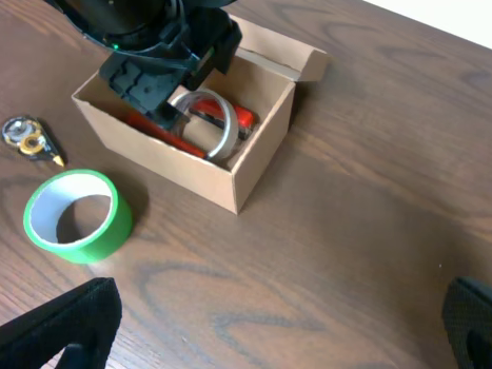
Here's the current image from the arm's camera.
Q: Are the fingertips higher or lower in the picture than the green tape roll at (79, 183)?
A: lower
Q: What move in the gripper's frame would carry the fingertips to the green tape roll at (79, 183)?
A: 22.1 cm left, then 9.0 cm down, then 26.3 cm forward
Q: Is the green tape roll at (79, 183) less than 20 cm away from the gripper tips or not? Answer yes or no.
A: no
